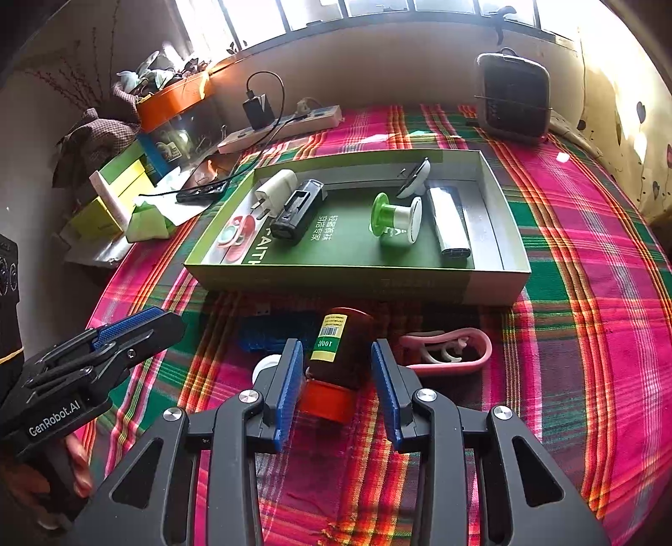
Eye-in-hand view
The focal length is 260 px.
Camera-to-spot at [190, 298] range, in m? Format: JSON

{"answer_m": 0.213}

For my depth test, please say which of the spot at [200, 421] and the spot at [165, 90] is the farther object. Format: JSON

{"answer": "spot at [165, 90]"}

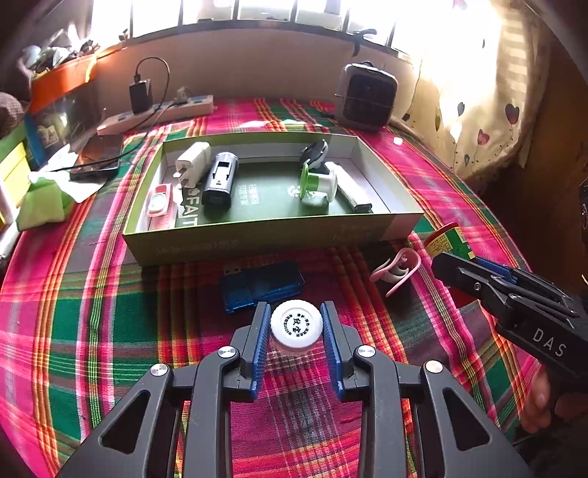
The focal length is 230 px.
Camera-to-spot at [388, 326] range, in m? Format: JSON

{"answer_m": 0.146}

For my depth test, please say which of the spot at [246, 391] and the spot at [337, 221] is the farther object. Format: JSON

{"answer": "spot at [337, 221]"}

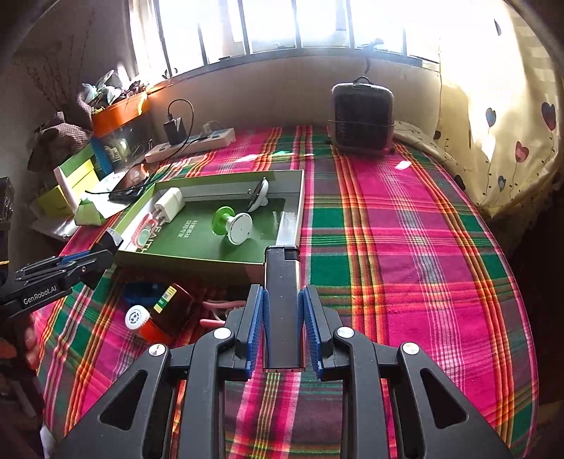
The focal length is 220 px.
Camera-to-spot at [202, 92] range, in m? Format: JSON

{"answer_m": 0.518}

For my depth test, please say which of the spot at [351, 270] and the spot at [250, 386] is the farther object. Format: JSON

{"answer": "spot at [351, 270]"}

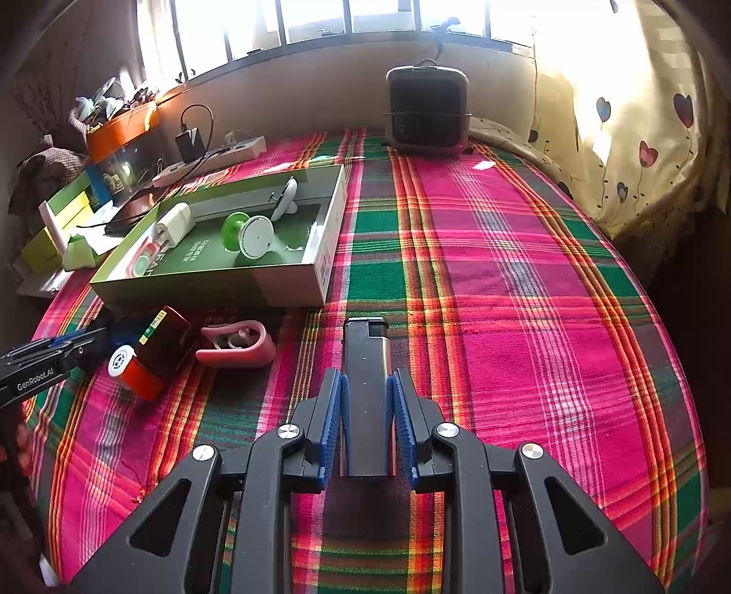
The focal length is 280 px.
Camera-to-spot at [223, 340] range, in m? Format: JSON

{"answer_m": 0.152}

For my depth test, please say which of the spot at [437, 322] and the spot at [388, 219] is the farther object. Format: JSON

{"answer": "spot at [388, 219]"}

